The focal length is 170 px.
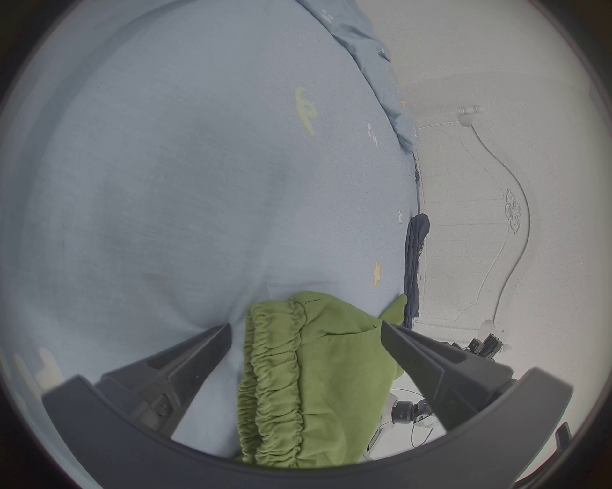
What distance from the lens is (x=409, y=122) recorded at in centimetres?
45.9

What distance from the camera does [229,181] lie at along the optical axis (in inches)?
2.89

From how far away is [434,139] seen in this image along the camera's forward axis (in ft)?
2.48

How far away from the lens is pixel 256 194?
0.09 metres

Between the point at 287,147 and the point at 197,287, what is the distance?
99 mm

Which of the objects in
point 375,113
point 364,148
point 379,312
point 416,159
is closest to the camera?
point 364,148

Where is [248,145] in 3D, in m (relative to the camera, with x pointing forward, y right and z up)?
(0.081, -0.031, 0.055)

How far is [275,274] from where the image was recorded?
0.313 ft

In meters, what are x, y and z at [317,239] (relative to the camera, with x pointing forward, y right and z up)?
(0.126, 0.009, 0.004)

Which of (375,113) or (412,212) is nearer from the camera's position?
(375,113)

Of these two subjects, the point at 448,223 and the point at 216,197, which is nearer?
the point at 216,197

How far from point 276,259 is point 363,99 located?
1.139ft

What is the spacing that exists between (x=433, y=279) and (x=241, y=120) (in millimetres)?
997

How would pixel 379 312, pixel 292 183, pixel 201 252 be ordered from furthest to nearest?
pixel 379 312, pixel 292 183, pixel 201 252

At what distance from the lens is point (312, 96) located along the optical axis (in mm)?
123

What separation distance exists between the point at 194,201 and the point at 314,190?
3.36 inches

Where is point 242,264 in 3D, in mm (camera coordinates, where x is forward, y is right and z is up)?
(80, -32, -10)

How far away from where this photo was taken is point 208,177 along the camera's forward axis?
0.215 ft

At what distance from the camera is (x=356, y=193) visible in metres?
0.18

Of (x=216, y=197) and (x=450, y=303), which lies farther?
(x=450, y=303)

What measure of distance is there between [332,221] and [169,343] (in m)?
0.14

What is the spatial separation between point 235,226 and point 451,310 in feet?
3.37

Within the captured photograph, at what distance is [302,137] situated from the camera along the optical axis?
0.11 metres
